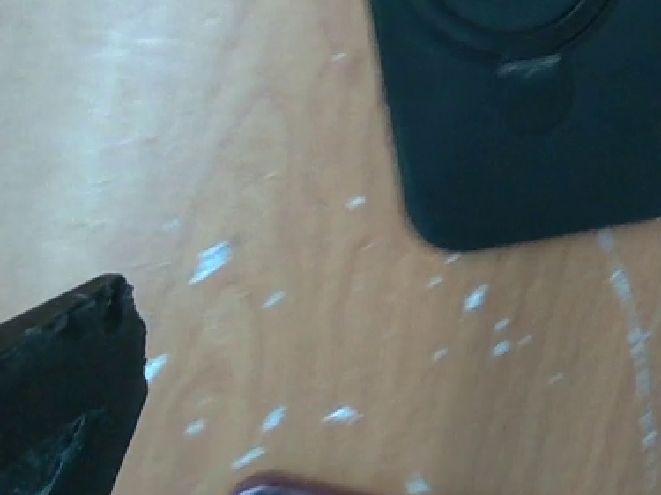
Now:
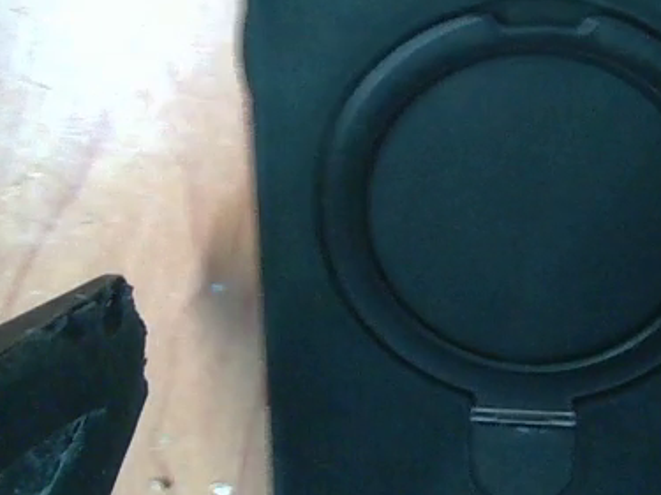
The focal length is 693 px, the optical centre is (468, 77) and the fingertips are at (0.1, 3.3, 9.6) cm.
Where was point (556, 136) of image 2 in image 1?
out of view
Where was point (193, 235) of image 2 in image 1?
[321, 23]
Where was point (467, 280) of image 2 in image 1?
out of view
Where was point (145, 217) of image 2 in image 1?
[293, 15]
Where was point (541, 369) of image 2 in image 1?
[534, 34]
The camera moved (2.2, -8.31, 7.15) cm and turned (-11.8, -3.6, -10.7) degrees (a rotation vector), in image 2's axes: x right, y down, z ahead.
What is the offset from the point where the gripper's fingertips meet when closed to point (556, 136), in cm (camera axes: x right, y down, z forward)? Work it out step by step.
Same point in image 1: out of view, so can't triangulate
Depth ≈ 8.8 cm
Right of the camera = (x - centre x) * depth / focal length = (556 - 468) * 8.8 / 693 = 1.1 cm
Down from the camera = (y - centre y) * depth / focal length = (136 - 77) * 8.8 / 693 = 0.7 cm
From the fingertips = (right, down, depth) - fingertips = (1.1, 0.7, 8.8) - (0.1, 3.3, 9.6) = (1.0, -2.6, -0.8) cm
Would the fingertips close on that exact spot? no
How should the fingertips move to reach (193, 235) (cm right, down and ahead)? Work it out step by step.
Same point in image 1: (321, 23)
Lens distortion: small
With the camera's turn undone = (321, 23) rotated by (11.8, 3.6, 10.7) degrees = (387, -146)
Shift in y = -146 - 235 = -381 px
Pixels from centre = -146 - 77 = -223 px
Depth = (focal length * move down - pixels from centre * move ahead) / shift = (693 * (-8.31) - (-223) * 7.15) / (-381) = (-5758.83 - (-1594.45)) / (-381) = -4164.38 / (-381) = 10.9 cm
Right of the camera = (x - centre x) * depth / focal length = (193 - 468) * 10.9 / 693 = -4.3 cm
Down from the camera = (y - centre y) * depth / focal length = (235 - 77) * 10.9 / 693 = 2.5 cm
From the fingertips = (right, down, depth) - fingertips = (-4.3, 2.5, 10.9) - (0.1, 3.3, 9.6) = (-4.4, -0.8, 1.3) cm
Would the fingertips close on that exact spot? maybe
